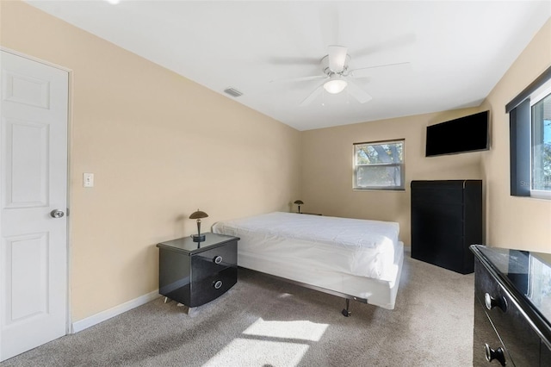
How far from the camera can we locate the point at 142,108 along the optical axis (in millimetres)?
2289

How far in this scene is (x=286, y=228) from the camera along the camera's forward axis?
2637mm

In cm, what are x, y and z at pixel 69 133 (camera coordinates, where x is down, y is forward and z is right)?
(-40, 182, -167)

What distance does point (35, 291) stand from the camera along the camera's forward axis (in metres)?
1.67

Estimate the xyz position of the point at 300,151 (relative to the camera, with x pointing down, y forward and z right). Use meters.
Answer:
(-0.75, 5.24, 0.59)

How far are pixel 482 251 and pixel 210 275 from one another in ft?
6.89

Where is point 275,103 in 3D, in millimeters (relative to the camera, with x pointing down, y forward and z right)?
(-1263, 3564, 7)

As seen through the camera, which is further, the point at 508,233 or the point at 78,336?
the point at 508,233

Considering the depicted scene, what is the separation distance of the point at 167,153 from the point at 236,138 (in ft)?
3.91

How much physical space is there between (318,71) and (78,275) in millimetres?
2950

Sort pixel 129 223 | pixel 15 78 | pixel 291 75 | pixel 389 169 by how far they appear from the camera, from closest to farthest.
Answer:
pixel 15 78 < pixel 129 223 < pixel 291 75 < pixel 389 169

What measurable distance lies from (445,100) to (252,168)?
10.1 feet

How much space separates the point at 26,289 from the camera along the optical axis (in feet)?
5.33

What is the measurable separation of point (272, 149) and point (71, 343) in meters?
3.54

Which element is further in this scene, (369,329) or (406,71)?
(406,71)

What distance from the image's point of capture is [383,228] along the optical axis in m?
2.64

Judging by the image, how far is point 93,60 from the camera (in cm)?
195

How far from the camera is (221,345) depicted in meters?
1.70

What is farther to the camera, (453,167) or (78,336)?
(453,167)

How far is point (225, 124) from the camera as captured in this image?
326 centimetres

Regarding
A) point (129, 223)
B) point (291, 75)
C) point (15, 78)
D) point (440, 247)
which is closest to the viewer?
point (15, 78)

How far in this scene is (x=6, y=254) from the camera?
1.54 meters

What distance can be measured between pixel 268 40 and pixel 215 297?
8.19 ft
